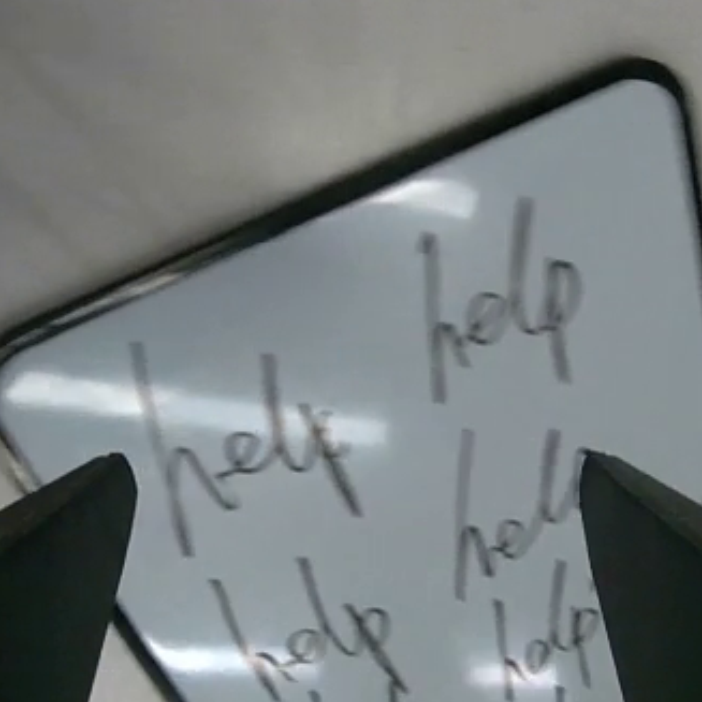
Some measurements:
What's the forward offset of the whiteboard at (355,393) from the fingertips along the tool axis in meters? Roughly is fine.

about 0.07 meters

